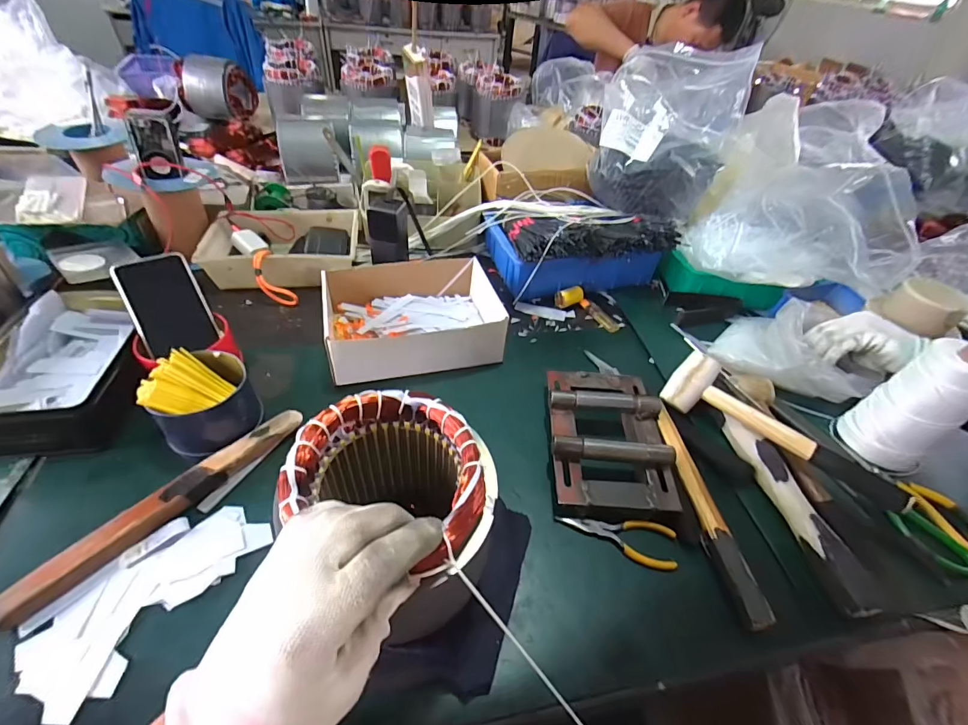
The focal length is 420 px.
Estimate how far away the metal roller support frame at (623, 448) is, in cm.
50.8
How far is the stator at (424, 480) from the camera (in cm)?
33.1
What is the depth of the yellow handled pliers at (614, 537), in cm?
44.0
